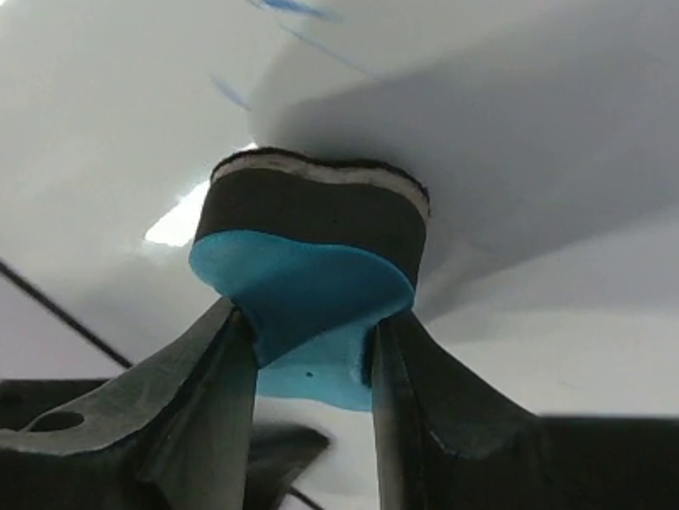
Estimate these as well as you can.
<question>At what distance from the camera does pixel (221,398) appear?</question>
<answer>about 4.0 in</answer>
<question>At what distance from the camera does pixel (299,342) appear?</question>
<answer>about 4.9 in</answer>
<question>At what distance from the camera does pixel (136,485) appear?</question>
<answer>about 2.5 in</answer>
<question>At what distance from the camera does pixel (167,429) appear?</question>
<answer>about 2.9 in</answer>
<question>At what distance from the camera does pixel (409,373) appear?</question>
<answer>about 3.7 in</answer>
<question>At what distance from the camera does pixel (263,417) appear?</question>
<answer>about 9.1 in</answer>
